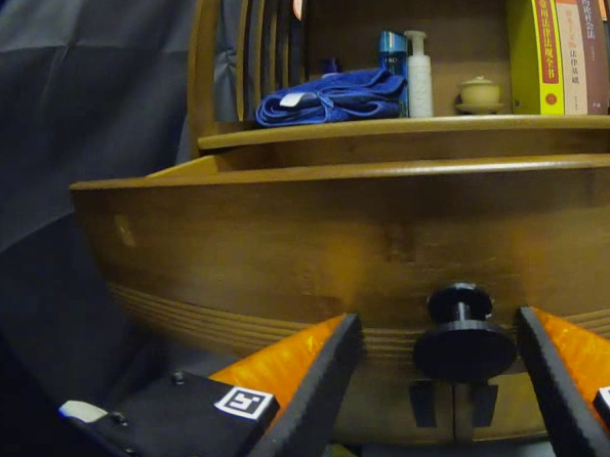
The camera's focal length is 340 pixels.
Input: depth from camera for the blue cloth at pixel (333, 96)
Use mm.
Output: roughly 403 mm
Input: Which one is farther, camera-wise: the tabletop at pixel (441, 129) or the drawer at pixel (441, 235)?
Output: the tabletop
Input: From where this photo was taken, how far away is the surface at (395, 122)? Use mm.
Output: roughly 292 mm
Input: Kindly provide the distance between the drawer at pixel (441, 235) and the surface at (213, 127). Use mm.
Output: roughly 374 mm
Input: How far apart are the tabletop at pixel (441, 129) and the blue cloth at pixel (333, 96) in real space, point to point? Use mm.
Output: roughly 176 mm
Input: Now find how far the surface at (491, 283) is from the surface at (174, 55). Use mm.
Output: roughly 1154 mm
